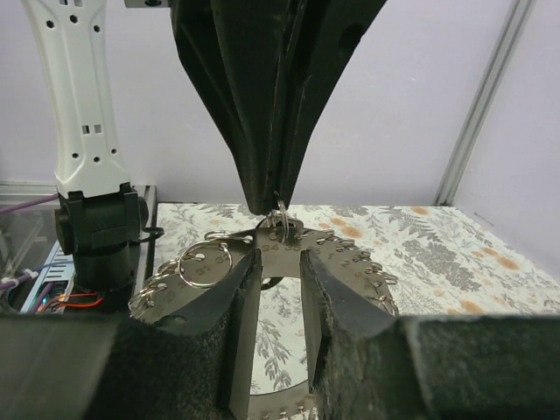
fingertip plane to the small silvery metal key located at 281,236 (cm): 1.0
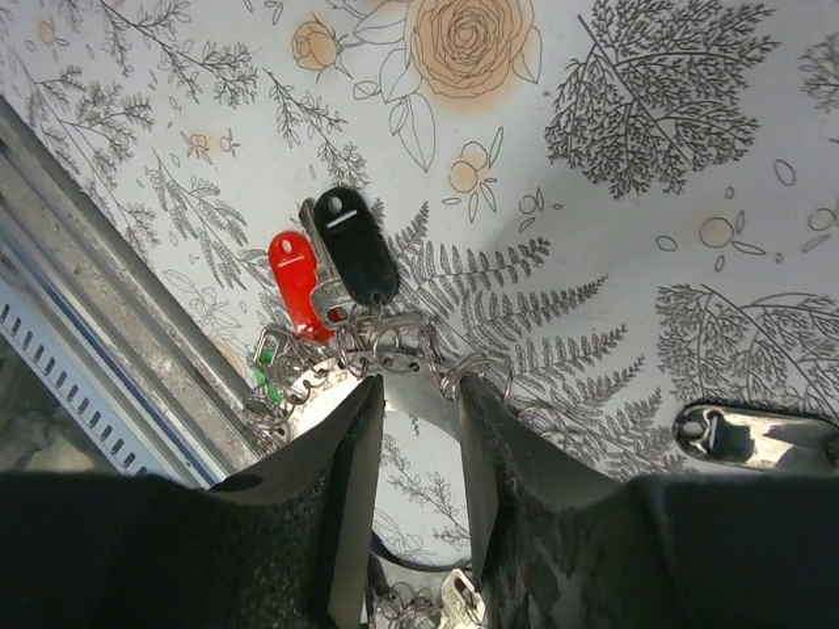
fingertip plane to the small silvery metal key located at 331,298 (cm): 6.0
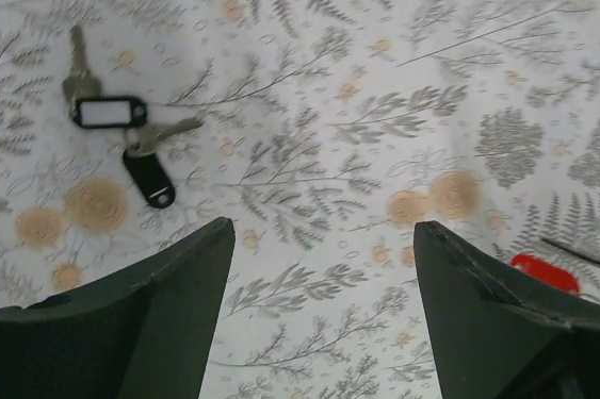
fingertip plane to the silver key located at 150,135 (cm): 12.1
